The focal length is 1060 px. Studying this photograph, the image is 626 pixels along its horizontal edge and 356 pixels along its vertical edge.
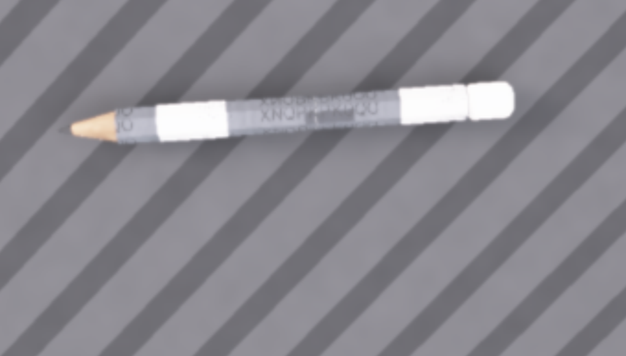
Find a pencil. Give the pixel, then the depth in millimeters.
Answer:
(299,113), 235 millimeters

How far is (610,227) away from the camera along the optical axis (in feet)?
0.83

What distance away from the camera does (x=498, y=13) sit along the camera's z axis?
0.788ft

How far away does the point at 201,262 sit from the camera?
249 millimetres

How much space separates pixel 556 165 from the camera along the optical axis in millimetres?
248

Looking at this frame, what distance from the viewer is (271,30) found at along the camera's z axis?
0.24 metres

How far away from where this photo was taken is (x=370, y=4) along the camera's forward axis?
0.782 ft

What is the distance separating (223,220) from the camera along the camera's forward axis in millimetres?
247

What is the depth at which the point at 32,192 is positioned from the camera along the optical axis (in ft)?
0.80
